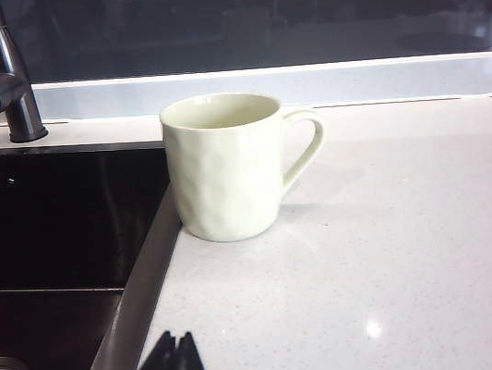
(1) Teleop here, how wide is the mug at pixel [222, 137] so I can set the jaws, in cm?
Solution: 11.9 cm
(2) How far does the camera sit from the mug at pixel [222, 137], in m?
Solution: 0.270 m
